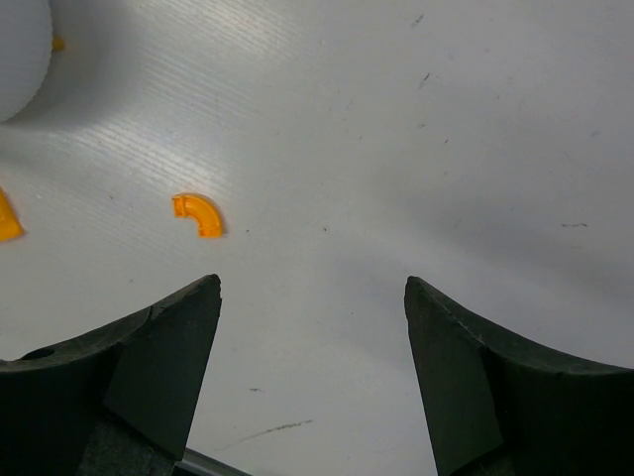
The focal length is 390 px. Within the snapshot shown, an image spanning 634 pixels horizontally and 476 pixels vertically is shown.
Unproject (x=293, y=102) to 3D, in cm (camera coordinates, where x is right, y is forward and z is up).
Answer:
(-2.2, 26.5, 9.1)

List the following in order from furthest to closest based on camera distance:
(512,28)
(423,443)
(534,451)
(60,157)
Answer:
(423,443) > (60,157) > (512,28) > (534,451)

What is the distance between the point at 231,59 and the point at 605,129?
0.840 feet

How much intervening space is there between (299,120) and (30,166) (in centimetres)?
20.6

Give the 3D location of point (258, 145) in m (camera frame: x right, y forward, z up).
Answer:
(-0.047, 0.275, 0.064)

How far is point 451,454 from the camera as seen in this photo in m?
0.09

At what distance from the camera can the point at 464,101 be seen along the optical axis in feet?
0.85

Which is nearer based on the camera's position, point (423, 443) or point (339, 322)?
point (339, 322)

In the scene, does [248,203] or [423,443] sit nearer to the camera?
[248,203]

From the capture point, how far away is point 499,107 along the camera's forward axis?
259 millimetres

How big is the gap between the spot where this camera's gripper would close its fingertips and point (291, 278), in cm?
15.6

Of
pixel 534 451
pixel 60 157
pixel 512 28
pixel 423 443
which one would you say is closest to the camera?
pixel 534 451

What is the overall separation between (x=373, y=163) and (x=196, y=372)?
0.635ft

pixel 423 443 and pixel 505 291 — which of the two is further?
pixel 423 443

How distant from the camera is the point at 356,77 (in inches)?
10.17

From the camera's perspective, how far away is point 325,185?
0.28 meters

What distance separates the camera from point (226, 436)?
35.3cm

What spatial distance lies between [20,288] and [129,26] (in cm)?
22.9

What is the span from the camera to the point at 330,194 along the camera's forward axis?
28.3cm

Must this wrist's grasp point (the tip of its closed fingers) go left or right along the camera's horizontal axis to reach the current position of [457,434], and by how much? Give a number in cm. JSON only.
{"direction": "right", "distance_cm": 3.5}

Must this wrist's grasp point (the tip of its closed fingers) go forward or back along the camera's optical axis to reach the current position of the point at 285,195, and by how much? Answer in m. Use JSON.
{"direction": "forward", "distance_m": 0.135}

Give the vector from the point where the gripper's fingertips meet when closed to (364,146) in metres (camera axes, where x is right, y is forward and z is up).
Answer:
(0.032, 0.122, 0.081)

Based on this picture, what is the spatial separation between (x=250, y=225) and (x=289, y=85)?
0.340 feet

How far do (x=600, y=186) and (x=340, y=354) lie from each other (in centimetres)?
23.0

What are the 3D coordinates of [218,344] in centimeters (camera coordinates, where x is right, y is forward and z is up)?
(-8.9, 32.5, -9.1)

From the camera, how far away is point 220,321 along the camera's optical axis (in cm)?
31.9

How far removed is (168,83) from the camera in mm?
266
